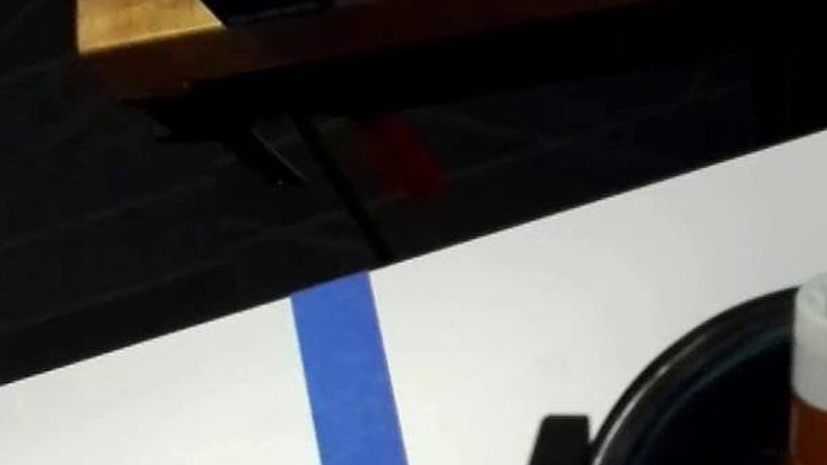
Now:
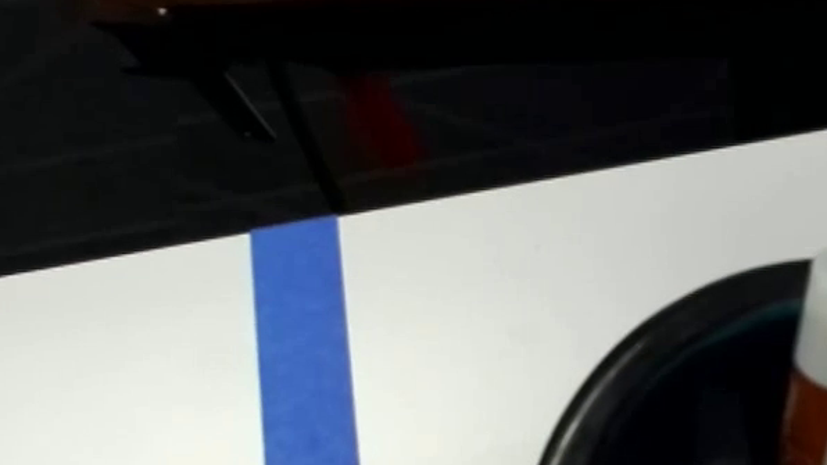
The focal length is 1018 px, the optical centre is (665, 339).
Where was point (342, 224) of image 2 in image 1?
[374, 279]
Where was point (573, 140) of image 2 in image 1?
[596, 134]
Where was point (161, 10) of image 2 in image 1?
[184, 84]
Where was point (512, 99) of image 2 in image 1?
[531, 100]
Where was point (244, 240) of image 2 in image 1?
[285, 304]
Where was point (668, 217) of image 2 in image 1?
[678, 234]
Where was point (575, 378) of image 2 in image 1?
[607, 399]
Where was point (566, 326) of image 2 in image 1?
[593, 351]
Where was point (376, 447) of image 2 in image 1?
out of view
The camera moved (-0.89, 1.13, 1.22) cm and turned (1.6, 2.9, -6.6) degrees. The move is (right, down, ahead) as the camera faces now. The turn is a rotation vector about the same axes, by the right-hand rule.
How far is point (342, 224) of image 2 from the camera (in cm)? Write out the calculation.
Same point in image 1: (374, 279)
Lens distortion: small
Without the rotation = (374, 279) rotated by (-1.6, -2.9, 6.6) degrees = (325, 270)
Shift in y = 270 − 224 = 46 px
Pixels from centre = 270 − 339 = -69 px
Depth = (focal length × move down − pixels from centre × move ahead) ÷ shift = (1018 × 1.13 − (-69) × 1.22) ÷ 46 = (1150.34 − (-84.18)) ÷ 46 = 1234.52 ÷ 46 = 26.8 cm
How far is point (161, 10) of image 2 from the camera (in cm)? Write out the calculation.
Same point in image 1: (184, 84)
Lens distortion: small
Without the rotation = (184, 84) rotated by (-1.6, -2.9, 6.6) degrees = (155, 51)
Shift in y = 51 − 10 = 41 px
Pixels from centre = 51 − 339 = -288 px
Depth = (focal length × move down − pixels from centre × move ahead) ÷ shift = (1018 × 1.13 − (-288) × 1.22) ÷ 41 = (1150.34 − (-351.36)) ÷ 41 = 1501.7 ÷ 41 = 36.6 cm
